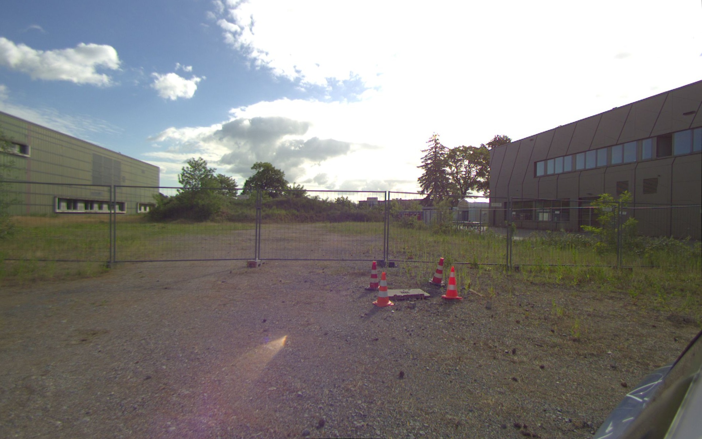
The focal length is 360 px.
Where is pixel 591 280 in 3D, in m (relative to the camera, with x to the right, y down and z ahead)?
(5.64, 1.44, 8.35)

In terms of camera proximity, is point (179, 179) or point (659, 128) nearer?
point (659, 128)

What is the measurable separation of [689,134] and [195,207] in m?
48.0

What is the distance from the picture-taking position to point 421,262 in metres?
10.7

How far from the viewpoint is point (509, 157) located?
43616 millimetres

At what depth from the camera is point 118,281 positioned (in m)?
7.31

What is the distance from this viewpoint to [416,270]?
28.7ft

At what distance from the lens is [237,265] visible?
9.29m

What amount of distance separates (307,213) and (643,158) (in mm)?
45063

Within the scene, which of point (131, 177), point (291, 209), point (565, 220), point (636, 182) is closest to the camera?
point (636, 182)

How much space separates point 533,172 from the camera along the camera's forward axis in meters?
39.4

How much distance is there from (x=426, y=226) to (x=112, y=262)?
26.6 metres

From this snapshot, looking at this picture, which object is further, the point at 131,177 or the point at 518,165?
the point at 131,177

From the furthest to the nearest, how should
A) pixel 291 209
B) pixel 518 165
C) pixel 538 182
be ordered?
pixel 291 209 > pixel 518 165 > pixel 538 182

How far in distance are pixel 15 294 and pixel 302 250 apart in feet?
27.2

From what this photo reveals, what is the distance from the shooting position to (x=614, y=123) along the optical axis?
2966cm

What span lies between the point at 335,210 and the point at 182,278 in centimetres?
6035

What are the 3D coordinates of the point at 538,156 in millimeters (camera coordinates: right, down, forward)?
(20482, -5990, 38670)

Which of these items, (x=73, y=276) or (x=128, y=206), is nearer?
(x=73, y=276)

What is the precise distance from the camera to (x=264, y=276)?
7.99 meters

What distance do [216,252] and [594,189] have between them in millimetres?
32618

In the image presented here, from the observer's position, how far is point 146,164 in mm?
69364

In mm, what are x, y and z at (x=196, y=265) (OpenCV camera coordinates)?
(-3859, 1248, 9336)
